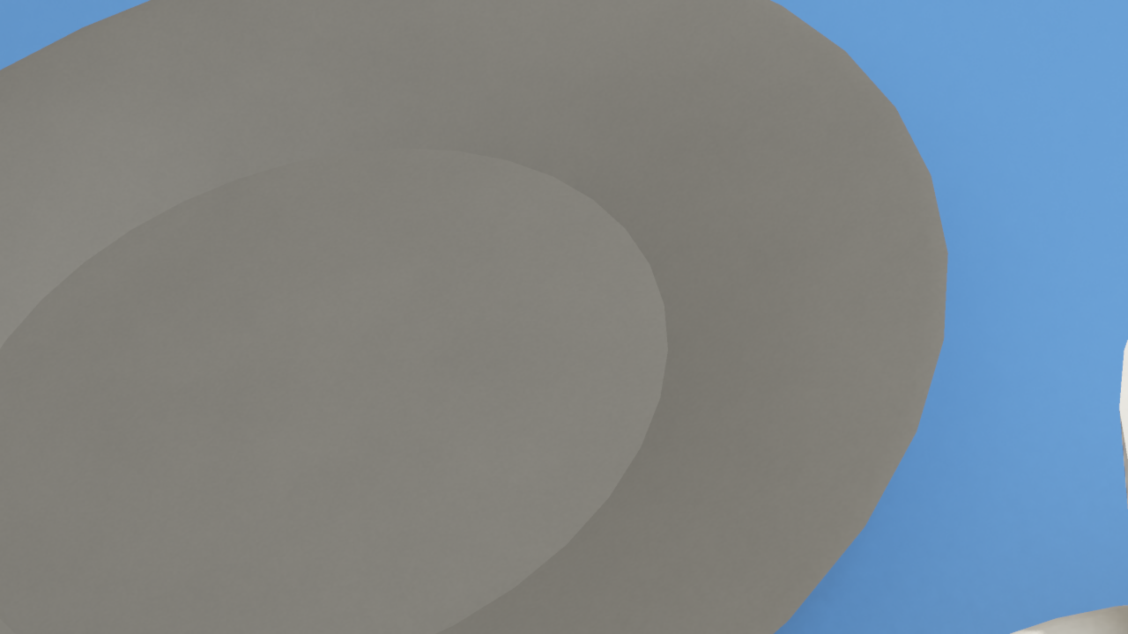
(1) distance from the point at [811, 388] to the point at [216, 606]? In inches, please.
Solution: Around 3.6 inches, point to point.
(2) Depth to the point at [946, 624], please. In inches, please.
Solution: Depth: 12.9 inches.
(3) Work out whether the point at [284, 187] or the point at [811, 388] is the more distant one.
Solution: The point at [284, 187], I'd say.
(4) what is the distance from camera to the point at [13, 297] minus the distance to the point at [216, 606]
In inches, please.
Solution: Roughly 2.4 inches farther from the camera.
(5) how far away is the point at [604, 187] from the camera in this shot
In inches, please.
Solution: 15.8 inches or so.
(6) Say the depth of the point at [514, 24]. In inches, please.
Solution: Somewhere near 16.8 inches.
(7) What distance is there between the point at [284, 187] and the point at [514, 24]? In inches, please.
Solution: It's about 2.0 inches.
